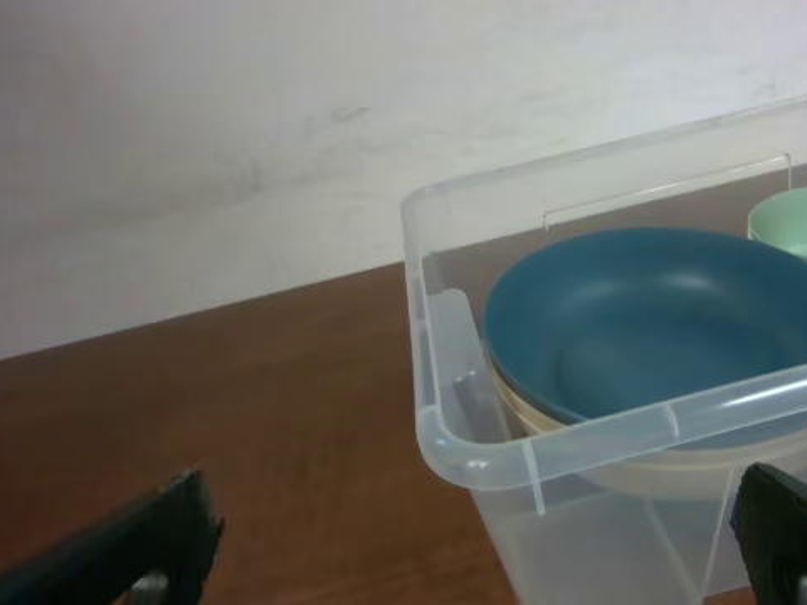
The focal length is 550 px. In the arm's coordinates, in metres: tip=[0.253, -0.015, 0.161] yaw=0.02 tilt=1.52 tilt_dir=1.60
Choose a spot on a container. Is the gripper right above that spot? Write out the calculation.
Container: pixel (597, 545)
Where the gripper would land: below the picture
Gap right in the picture ≈ 0.024 m
Gap up in the picture ≈ 0.074 m
Picture right, in the arm's axes = (cos(yaw), sin(yaw)) = (cos(0.02), sin(0.02)) = (1.000, 0.020)
Picture up, in the arm's axes = (-sin(yaw), cos(yaw)) = (-0.020, 1.000)
Move = gap right × picture right + gap up × picture up = 0.024 × (1.000, 0.020) + 0.074 × (-0.020, 1.000) = (0.023, 0.074) m
Goal = tip + move = (0.253, -0.015) + (0.023, 0.074) = (0.276, 0.059) m
Length of the move = √(0.023² + 0.074²) = 0.077 m
Lined up (within 0.02 m)? 0.077 ≥ 0.02, so no
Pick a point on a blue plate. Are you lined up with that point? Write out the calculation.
Blue plate: pixel (641, 316)
Where the gripper would land: below the picture
Gap right in the picture ≈ 0.085 m
Gap up in the picture ≈ 0.257 m
Picture right, in the arm's axes = (cos(yaw), sin(yaw)) = (cos(0.02), sin(0.02)) = (1.000, 0.020)
Picture up, in the arm's axes = (-sin(yaw), cos(yaw)) = (-0.020, 1.000)
Move = gap right × picture right + gap up × picture up = 0.085 × (1.000, 0.020) + 0.257 × (-0.020, 1.000) = (0.080, 0.259) m
Goal = tip + move = (0.253, -0.015) + (0.080, 0.259) = (0.333, 0.244) m
Length of the move = √(0.080² + 0.259²) = 0.271 m
Lined up (within 0.02 m)? 0.271 ≥ 0.02, so no
